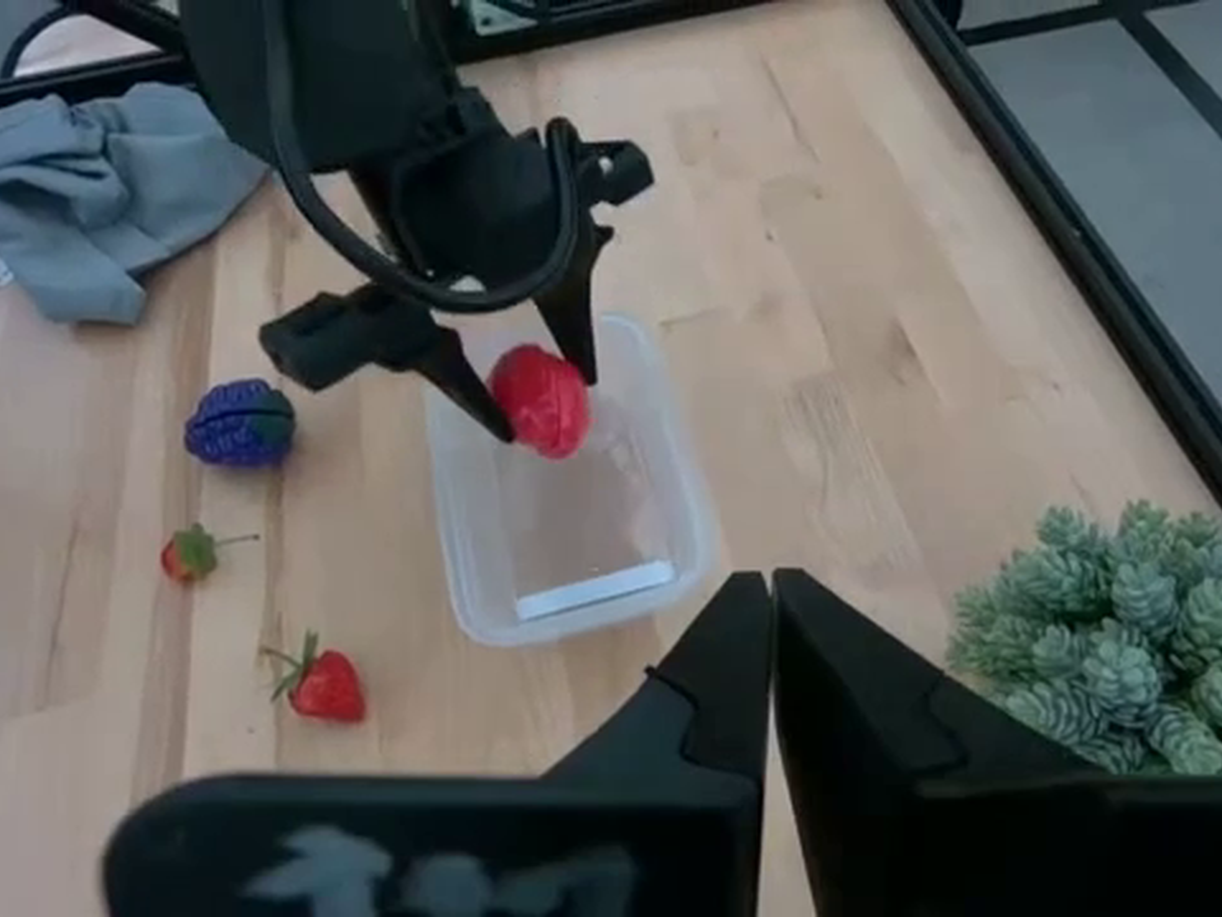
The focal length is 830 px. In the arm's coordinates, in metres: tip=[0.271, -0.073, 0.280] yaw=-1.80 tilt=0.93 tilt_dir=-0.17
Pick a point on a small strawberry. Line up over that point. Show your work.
Small strawberry: at (319, 686)
Going straight down, the gripper lands at: (757, 869)
Offset right in the picture ≈ -0.198 m
Offset up in the picture ≈ 0.075 m
Picture right, in the arm's axes = (cos(yaw), sin(yaw)) = (cos(-1.80), sin(-1.80)) = (-0.227, -0.974)
Picture up, in the arm's axes = (-sin(yaw), cos(yaw)) = (0.974, -0.227)
Move = offset right × picture right + offset up × picture up = -0.198 × (-0.227, -0.974) + 0.075 × (0.974, -0.227) = (0.118, 0.176) m
Goal = tip + move = (0.271, -0.073) + (0.118, 0.176) = (0.389, 0.103) m
Distance to move = √(0.118² + 0.176²) = 0.212 m
Already lined up (within 0.02 m)? 0.212 ≥ 0.02, so no
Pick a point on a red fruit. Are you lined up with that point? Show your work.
Red fruit: at (540, 393)
Going straight down, the gripper lands at: (757, 869)
Offset right in the picture ≈ -0.090 m
Offset up in the picture ≈ 0.189 m
Picture right, in the arm's axes = (cos(yaw), sin(yaw)) = (cos(-1.80), sin(-1.80)) = (-0.227, -0.974)
Picture up, in the arm's axes = (-sin(yaw), cos(yaw)) = (0.974, -0.227)
Move = offset right × picture right + offset up × picture up = -0.090 × (-0.227, -0.974) + 0.189 × (0.974, -0.227) = (0.205, 0.045) m
Goal = tip + move = (0.271, -0.073) + (0.205, 0.045) = (0.476, -0.028) m
Distance to move = √(0.205² + 0.045²) = 0.210 m
Lined up (within 0.02 m)? 0.210 ≥ 0.02, so no
